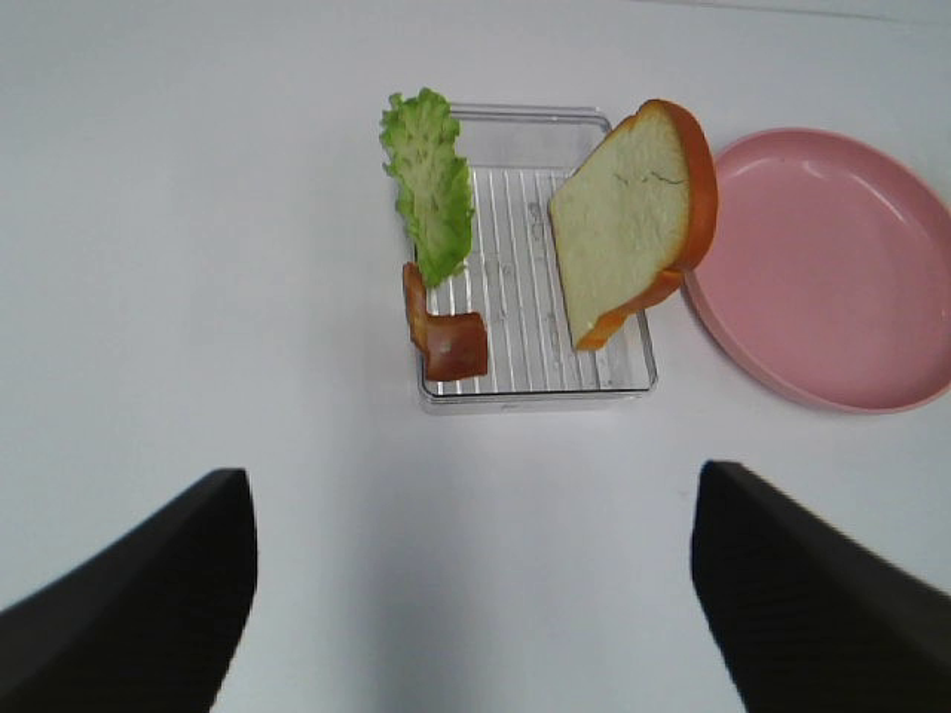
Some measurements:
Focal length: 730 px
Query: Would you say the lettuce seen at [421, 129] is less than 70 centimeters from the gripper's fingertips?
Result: Yep
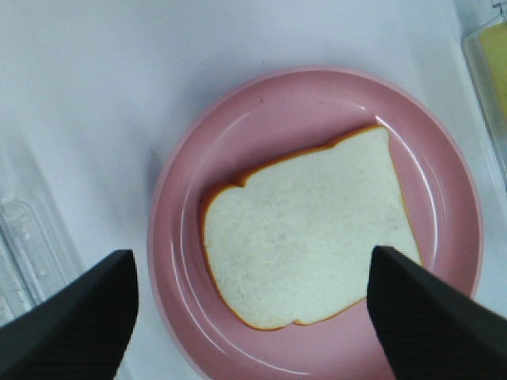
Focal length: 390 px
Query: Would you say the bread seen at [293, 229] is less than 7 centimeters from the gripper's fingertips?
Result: Nope
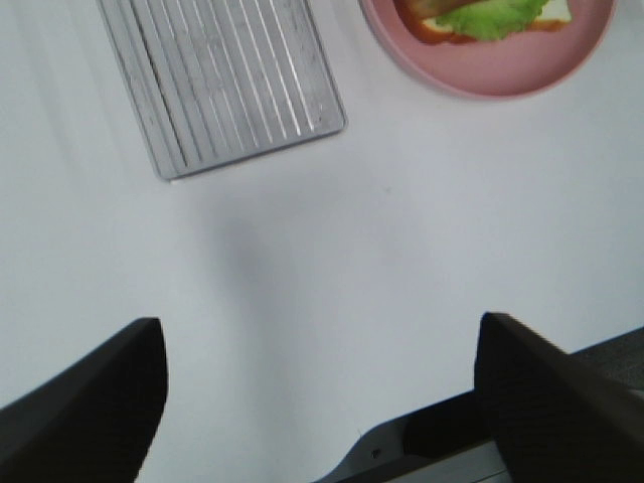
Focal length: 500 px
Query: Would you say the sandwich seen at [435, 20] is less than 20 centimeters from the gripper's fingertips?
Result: Nope
